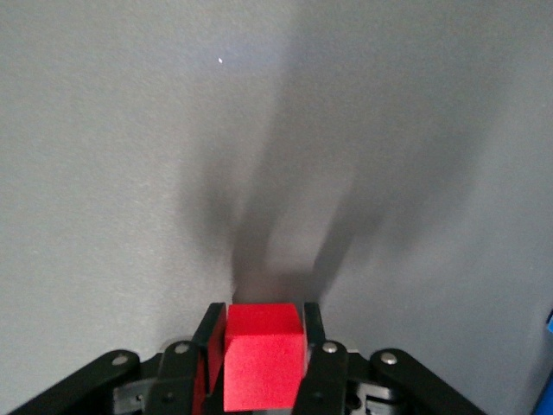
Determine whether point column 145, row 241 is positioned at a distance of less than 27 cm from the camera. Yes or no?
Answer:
yes
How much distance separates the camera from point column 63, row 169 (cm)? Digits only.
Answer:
14.6
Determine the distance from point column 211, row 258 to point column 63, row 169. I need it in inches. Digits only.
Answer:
3.0
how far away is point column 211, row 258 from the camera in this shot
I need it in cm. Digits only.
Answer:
16.2
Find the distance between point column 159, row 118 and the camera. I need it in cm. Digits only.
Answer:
14.4
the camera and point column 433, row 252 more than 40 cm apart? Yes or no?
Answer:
no
